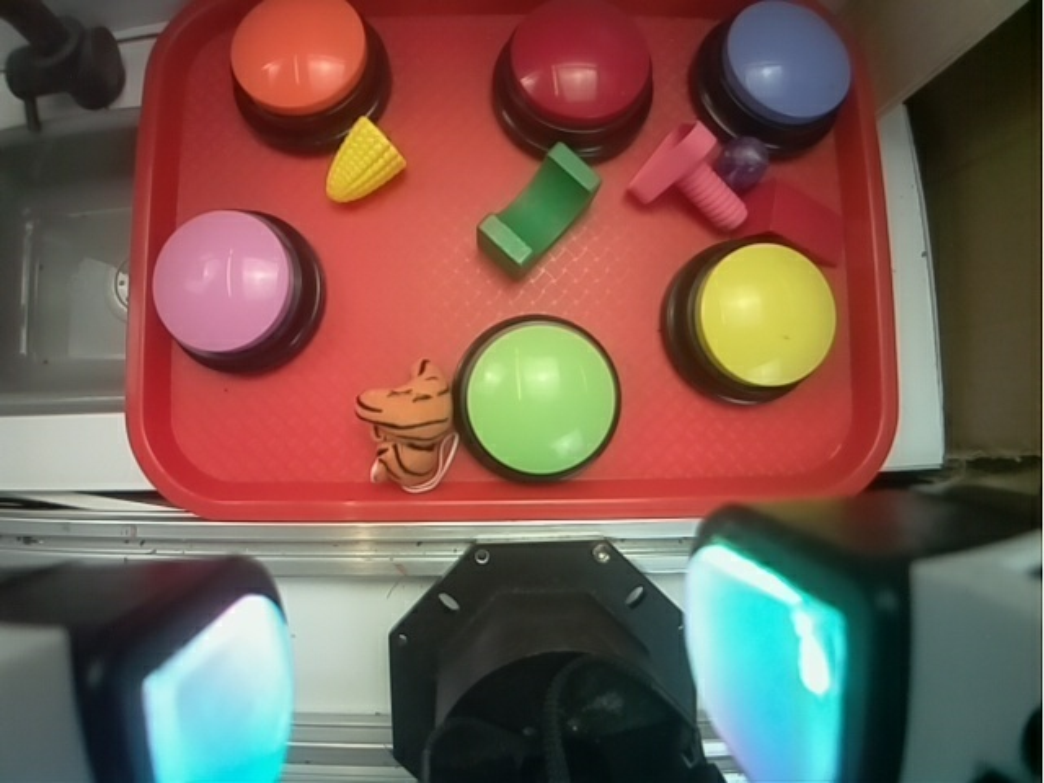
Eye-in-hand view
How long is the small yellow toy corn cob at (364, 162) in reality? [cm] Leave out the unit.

4.2

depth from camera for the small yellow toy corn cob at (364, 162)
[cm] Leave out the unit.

26.3

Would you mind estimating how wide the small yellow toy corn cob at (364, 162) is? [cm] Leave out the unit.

2.7

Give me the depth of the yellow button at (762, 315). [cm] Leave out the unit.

25.6

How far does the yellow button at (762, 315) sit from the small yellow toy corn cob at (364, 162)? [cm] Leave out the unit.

20.9

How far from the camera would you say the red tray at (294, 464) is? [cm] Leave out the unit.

27.8

